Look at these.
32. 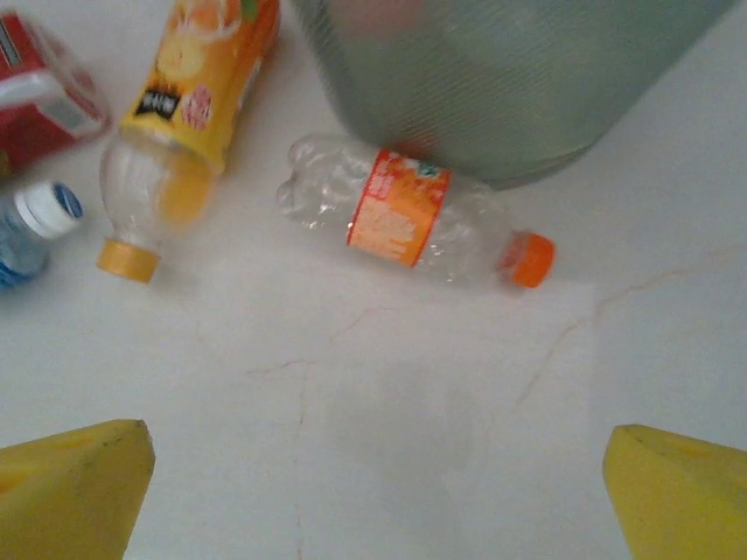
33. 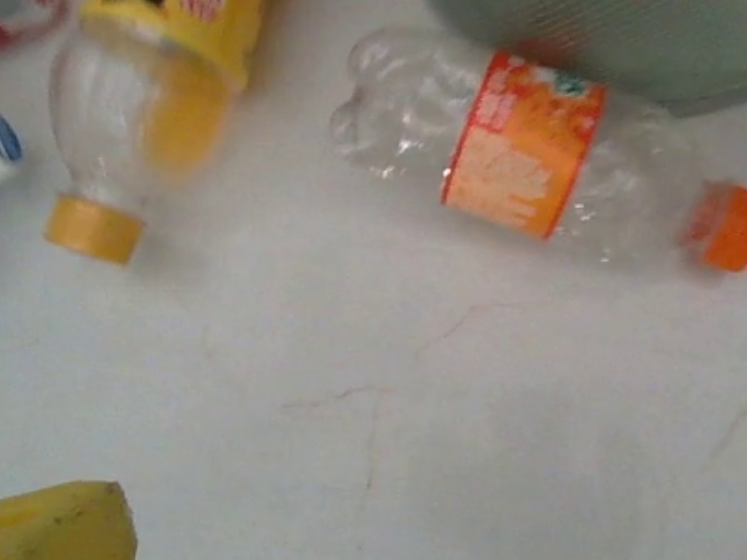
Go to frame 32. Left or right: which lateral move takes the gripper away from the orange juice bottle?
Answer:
Right
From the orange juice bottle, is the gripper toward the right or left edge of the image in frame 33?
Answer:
Right
